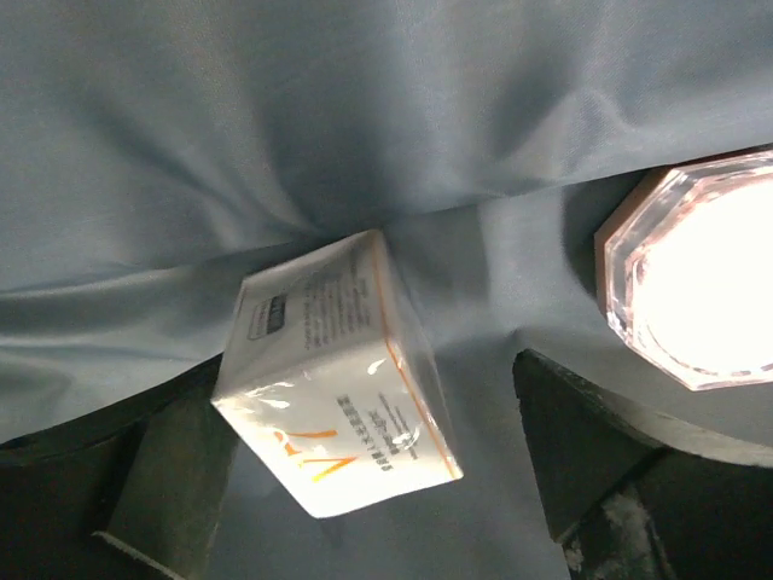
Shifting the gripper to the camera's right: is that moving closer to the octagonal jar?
yes
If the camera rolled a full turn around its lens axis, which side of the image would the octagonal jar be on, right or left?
right
